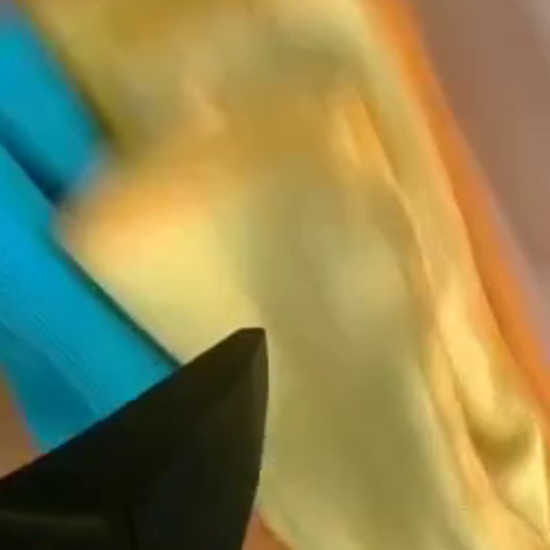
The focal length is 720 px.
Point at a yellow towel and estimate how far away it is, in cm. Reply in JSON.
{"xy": [271, 221], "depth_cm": 18.5}
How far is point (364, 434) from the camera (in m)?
0.21
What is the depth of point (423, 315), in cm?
19.7
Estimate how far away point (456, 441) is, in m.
0.21
